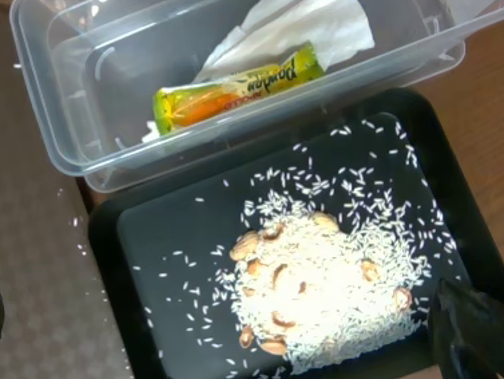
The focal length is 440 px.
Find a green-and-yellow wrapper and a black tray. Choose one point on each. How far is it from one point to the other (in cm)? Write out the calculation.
Green-and-yellow wrapper: pixel (189, 103), depth ≈ 32.9 cm
Black tray: pixel (174, 214), depth ≈ 35.5 cm
Offset across the image ≈ 8.9 cm
Depth offset = 35.5 − 32.9 = 2.6 cm
Distance = √(offset across the image² + depth offset²) = √(8.9² + 2.6²) = 9.3 cm
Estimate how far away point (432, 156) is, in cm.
33.7
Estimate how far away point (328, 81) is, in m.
0.285
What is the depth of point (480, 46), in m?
0.349
